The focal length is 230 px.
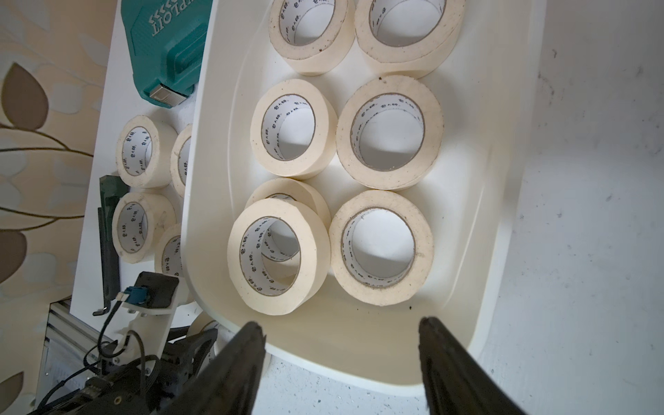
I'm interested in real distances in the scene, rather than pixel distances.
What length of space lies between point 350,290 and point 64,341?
65.9 cm

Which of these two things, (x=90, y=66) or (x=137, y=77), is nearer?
(x=137, y=77)

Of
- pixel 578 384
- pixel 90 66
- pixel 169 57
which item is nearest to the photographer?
pixel 578 384

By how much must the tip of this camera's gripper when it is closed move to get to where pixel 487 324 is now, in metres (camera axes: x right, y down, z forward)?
(0.110, 0.031, 0.073)

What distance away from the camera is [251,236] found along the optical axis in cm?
27.4

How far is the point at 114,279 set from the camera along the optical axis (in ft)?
1.452

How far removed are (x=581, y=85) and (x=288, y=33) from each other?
33.9cm

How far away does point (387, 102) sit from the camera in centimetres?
26.6

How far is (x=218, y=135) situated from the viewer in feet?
0.983

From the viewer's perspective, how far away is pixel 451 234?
25.6cm

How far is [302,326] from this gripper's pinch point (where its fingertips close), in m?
0.176

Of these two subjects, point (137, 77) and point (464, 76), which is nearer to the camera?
point (464, 76)

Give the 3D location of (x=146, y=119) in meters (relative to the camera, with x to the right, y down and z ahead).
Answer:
(-0.317, -0.133, 0.391)

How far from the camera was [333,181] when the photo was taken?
0.304m

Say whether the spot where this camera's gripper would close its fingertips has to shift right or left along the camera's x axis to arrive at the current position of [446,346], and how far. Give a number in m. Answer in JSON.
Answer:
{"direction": "right", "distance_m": 0.036}

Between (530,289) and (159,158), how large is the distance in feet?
1.744

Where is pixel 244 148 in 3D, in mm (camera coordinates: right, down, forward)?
(-129, -73, 333)

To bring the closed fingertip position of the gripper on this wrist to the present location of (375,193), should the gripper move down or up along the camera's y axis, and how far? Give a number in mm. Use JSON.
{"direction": "up", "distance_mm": 61}

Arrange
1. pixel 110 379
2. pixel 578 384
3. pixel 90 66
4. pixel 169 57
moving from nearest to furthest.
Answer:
pixel 578 384
pixel 110 379
pixel 169 57
pixel 90 66

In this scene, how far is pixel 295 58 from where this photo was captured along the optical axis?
29.2cm

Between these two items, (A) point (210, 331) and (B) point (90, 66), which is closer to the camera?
(A) point (210, 331)

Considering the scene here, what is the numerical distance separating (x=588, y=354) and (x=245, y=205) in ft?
1.356

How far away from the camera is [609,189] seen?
0.219 m

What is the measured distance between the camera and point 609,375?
8.41 inches

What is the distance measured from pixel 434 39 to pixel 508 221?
0.183 meters

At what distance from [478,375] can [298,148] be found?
300 millimetres

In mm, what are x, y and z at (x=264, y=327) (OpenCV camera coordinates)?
(-75, 124, 249)
